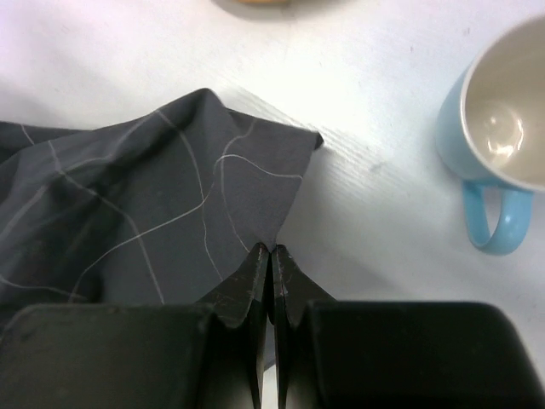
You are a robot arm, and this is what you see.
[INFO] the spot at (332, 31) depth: 27.1cm
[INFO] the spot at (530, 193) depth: 15.9cm
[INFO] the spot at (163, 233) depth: 30.0cm
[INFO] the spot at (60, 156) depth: 31.0cm
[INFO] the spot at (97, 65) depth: 32.6cm
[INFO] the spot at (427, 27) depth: 25.2cm
